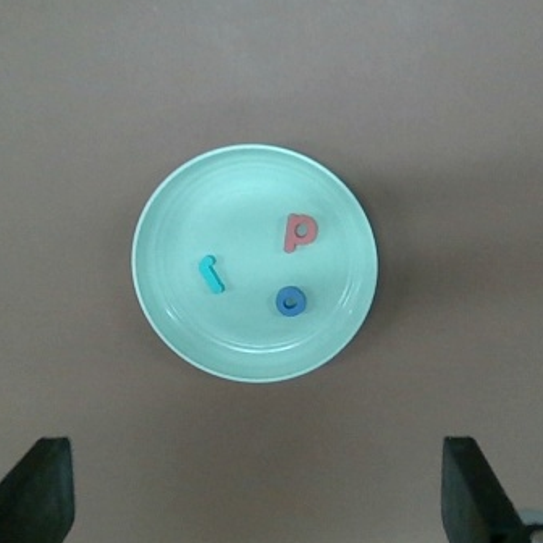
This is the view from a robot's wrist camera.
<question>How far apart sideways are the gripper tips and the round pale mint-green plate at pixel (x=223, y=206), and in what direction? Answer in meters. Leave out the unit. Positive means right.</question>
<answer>-0.052</answer>
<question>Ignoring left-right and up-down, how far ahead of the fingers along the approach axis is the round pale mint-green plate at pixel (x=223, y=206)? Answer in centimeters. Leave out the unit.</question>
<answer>35.5</answer>
